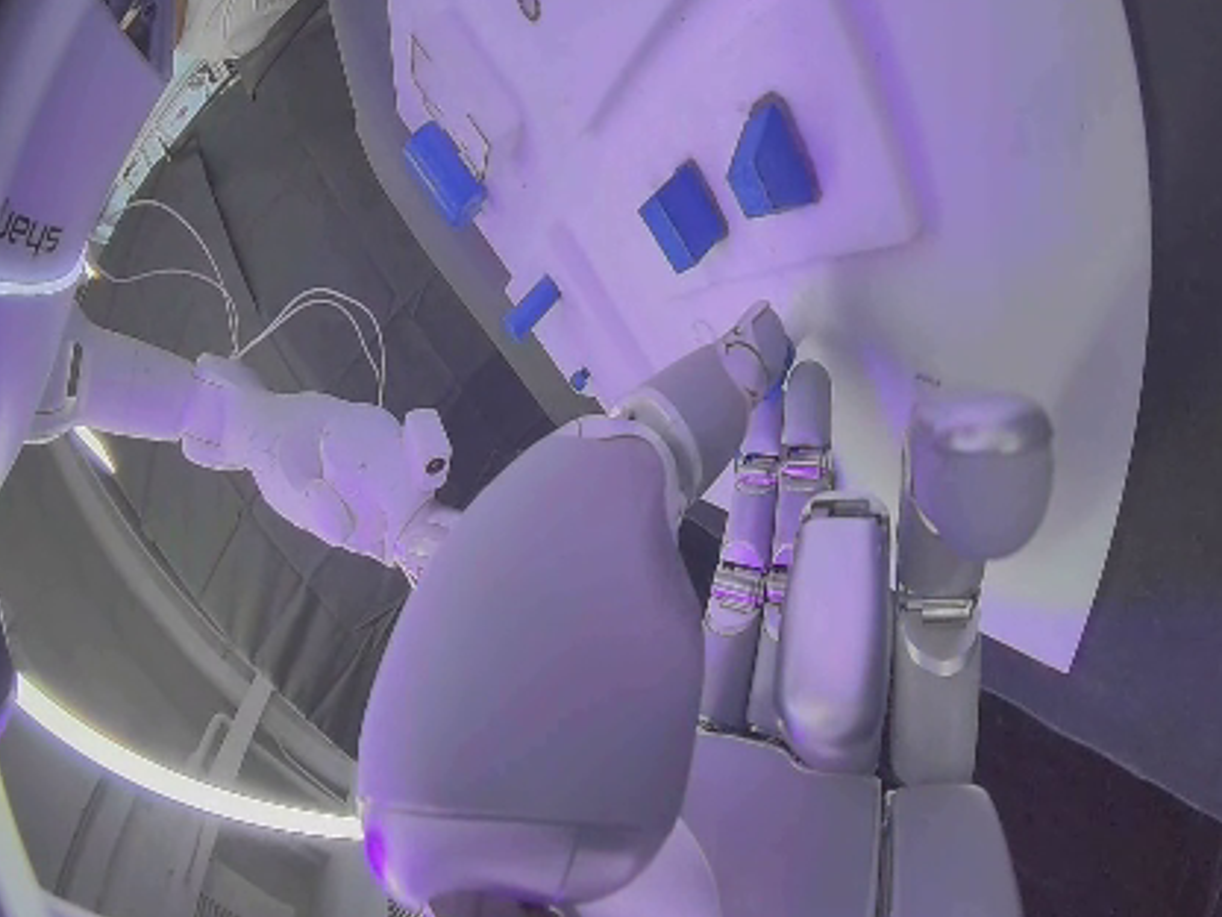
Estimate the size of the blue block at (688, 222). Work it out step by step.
Real size ≈ 2.0 cm
Opposite edges: (664, 183), (706, 250)
Apparent size = √((706 - 664)² + (250 - 183)²) = 79 px
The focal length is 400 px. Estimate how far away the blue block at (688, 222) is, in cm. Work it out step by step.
Distance = focal length × real size / apparent size = 400 × 2.0 / 79 = 10.1 cm
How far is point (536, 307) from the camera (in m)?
0.230
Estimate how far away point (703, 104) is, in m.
0.088
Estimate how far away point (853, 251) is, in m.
0.086
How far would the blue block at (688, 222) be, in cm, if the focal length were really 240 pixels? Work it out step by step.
Distance = focal length × real size / apparent size = 240 × 2.0 / 79 = 6.1 cm
